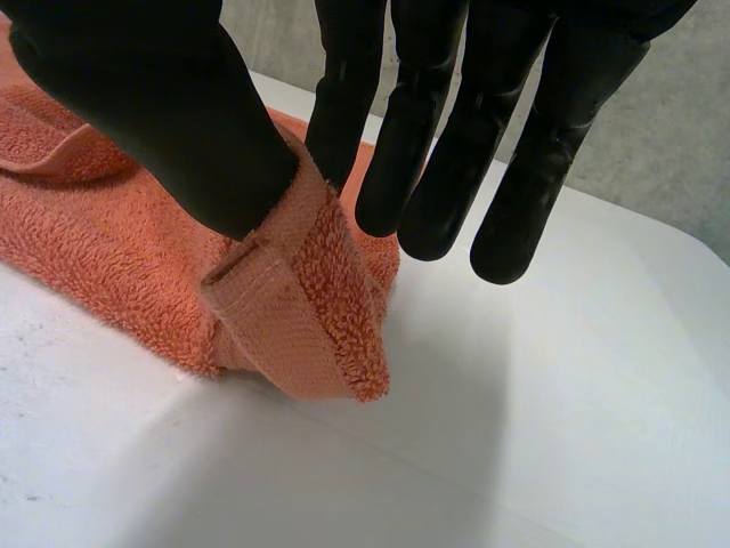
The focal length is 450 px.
Q: I'm wondering how far the surface at x=245, y=515 is from the surface at x=410, y=320. No need to be exact.
A: about 112 mm
Q: Now find how far the surface at x=697, y=410 is from the surface at x=43, y=267. No need to be exact.
A: about 280 mm
Q: What is the depth value of the surface at x=521, y=281? No need to be exact.
A: about 271 mm
Q: Is it the case that the surface at x=43, y=267 lies farther from the camera than the surface at x=208, y=421? (Y/N)
A: Y
